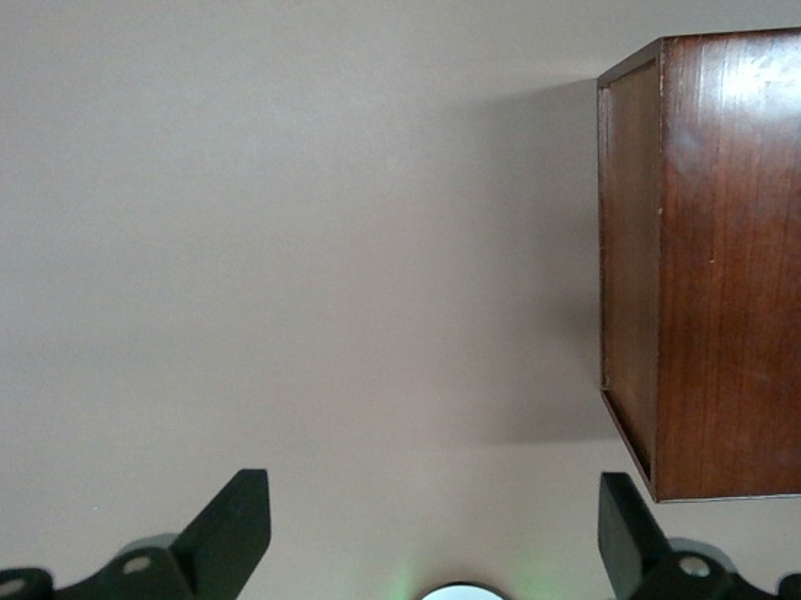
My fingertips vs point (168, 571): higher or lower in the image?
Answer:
Higher
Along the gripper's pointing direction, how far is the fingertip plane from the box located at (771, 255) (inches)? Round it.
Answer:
Roughly 9 inches
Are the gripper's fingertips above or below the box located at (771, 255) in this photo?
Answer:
Below
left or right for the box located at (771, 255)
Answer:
Right
